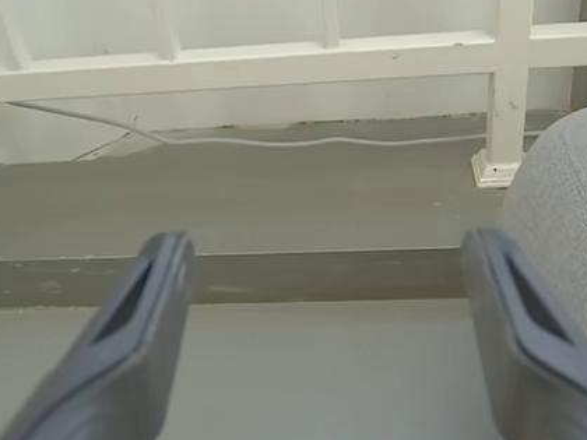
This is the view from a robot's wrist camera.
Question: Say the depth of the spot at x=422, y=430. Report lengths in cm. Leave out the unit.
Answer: 64.4

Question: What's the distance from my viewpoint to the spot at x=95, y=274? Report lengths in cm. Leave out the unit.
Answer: 82.2

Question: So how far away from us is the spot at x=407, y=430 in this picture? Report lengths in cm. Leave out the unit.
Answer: 64.6

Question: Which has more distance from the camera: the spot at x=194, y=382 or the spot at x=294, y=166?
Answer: spot at x=294, y=166

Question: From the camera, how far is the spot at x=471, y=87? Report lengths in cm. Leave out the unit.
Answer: 99.9

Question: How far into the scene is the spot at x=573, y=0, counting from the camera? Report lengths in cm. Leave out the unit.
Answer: 97.2

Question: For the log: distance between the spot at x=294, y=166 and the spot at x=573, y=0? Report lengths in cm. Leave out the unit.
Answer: 47.5

